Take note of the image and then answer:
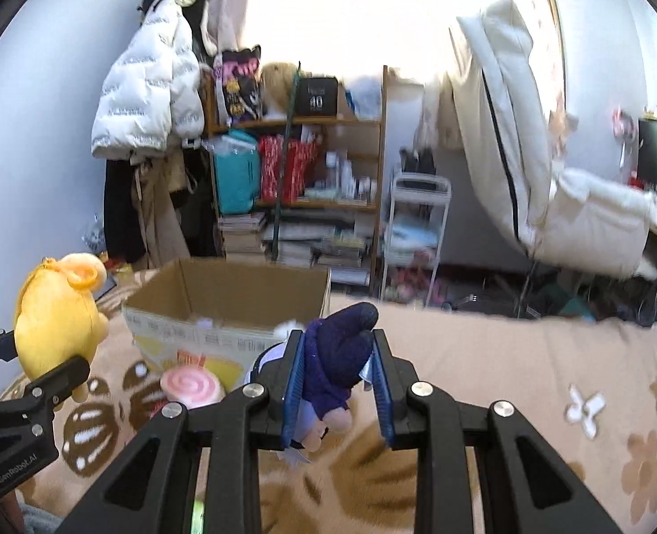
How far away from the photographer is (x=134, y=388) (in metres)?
0.28

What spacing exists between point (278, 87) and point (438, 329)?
981 mm

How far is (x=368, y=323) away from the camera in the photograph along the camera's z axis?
0.12 m

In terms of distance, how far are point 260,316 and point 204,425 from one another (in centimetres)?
35.0

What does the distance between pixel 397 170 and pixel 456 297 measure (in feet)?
2.06

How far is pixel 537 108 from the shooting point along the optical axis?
16.37 inches

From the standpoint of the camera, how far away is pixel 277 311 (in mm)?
399

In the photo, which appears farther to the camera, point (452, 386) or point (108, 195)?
point (108, 195)

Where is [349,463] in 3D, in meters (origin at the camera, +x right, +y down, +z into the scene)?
(0.020, 0.205, 0.232)

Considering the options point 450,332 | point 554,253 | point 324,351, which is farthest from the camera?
point 554,253

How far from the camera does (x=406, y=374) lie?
86 mm

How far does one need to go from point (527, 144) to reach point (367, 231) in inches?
28.82

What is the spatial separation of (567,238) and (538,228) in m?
0.10

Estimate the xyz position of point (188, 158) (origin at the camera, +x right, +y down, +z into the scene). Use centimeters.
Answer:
(-63.8, -49.0, 105.8)

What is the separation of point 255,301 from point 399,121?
1032mm

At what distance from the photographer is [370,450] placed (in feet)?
0.80

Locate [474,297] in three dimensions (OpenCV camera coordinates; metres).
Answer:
(0.638, 0.132, 1.072)

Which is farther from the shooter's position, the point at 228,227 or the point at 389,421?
the point at 228,227

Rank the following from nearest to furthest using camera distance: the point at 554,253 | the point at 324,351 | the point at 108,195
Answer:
1. the point at 324,351
2. the point at 554,253
3. the point at 108,195

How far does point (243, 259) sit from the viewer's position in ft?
3.85

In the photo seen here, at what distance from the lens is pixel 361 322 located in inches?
4.76

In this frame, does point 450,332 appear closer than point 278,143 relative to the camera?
Yes

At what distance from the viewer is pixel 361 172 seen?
1178 millimetres
